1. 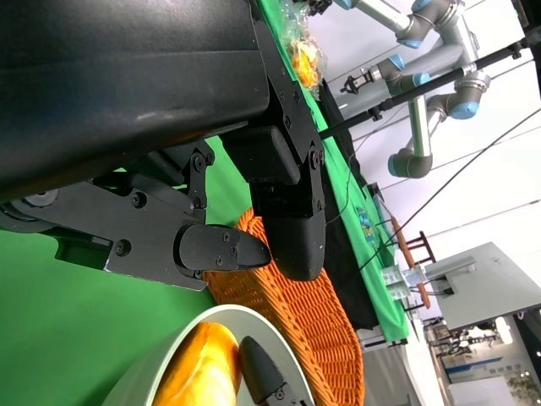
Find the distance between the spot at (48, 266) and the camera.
around 0.225 metres

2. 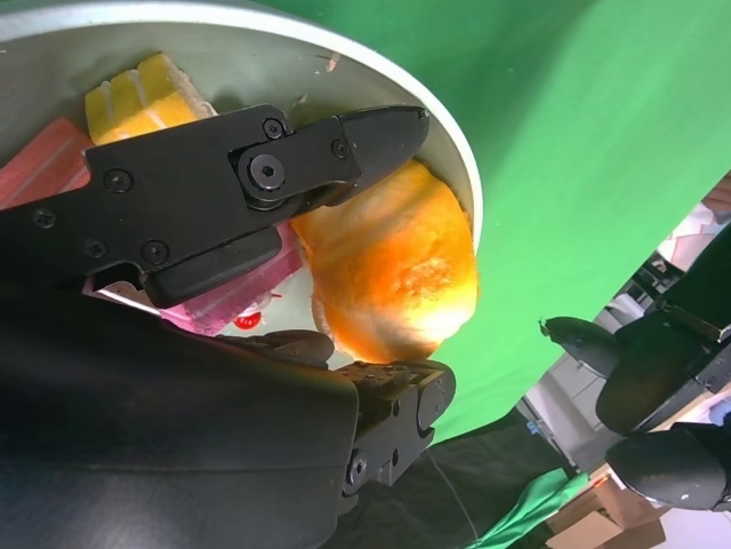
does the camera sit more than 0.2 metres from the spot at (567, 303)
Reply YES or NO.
YES

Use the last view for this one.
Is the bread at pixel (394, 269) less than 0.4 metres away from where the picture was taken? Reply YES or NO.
YES

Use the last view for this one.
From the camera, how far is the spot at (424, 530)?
around 0.899 metres

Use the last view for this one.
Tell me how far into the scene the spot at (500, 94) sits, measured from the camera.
around 0.242 metres

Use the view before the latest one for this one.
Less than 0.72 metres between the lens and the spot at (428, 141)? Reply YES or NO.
NO

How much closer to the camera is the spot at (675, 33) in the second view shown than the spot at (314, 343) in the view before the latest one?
0.233 metres

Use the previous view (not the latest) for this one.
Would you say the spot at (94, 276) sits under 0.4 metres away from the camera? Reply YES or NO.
YES

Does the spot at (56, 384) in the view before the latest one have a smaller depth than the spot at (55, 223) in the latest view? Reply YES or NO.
NO

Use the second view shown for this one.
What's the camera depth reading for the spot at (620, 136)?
around 0.318 metres

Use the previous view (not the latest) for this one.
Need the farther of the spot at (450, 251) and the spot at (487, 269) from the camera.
the spot at (450, 251)

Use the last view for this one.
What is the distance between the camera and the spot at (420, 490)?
around 0.951 metres

